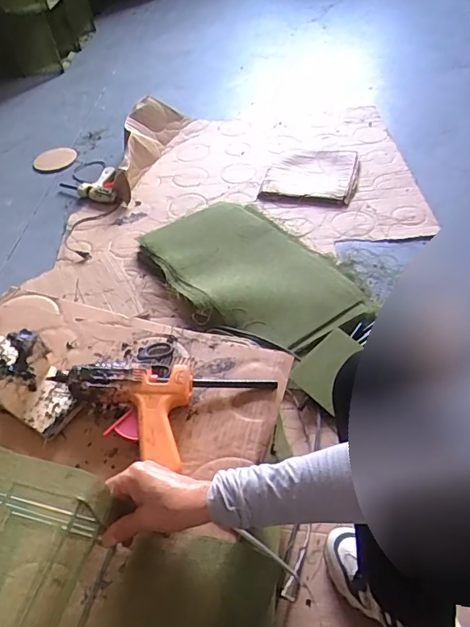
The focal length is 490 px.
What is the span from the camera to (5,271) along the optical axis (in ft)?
4.542

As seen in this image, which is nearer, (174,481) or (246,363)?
(174,481)

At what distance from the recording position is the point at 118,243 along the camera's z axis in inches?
55.21

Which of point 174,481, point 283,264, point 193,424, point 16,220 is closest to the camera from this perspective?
point 174,481

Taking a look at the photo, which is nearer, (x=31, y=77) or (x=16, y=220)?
(x=16, y=220)

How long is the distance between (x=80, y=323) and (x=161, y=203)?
83.3 cm

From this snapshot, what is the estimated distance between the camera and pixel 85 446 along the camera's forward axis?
0.615 m

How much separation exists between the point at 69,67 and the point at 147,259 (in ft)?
4.819

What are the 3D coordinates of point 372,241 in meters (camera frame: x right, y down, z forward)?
(0.375, -0.195, 1.323)

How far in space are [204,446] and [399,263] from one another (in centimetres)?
85.2

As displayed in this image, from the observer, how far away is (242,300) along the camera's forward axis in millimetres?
1134

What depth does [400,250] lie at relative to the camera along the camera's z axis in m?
1.286

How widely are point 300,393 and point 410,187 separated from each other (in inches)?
32.42

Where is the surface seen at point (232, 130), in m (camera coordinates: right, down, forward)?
(-0.010, -0.674, 1.790)

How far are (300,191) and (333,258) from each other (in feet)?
0.996

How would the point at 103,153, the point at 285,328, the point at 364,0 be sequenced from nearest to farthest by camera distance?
the point at 285,328 < the point at 103,153 < the point at 364,0

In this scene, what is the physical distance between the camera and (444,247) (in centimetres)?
126.3

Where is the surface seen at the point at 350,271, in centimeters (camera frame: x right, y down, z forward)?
(29.4, -10.8, 123.2)

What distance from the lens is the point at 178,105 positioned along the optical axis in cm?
214.1

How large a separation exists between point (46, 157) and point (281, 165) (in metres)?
0.823

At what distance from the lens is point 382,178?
4.898 ft

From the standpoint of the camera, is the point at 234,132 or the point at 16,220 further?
the point at 234,132

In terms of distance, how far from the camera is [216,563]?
507 millimetres
